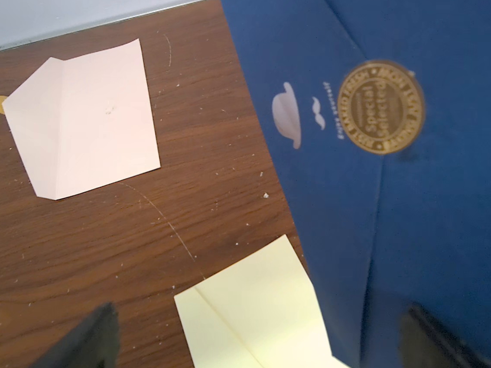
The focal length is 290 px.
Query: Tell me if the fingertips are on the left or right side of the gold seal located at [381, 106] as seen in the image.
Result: Left.
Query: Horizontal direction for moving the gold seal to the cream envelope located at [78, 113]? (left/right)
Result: Left.
